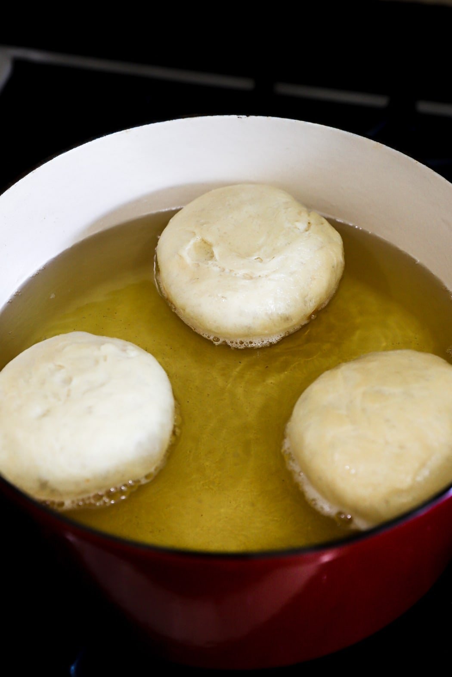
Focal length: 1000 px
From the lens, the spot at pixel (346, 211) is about 526 millimeters away.
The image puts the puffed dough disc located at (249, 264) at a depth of 474 millimeters.
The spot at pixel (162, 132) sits 512 millimeters from the camera.
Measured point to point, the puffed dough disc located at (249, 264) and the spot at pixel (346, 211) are 81 millimeters apart.
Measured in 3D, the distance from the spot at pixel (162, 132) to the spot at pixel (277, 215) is 76 millimeters.
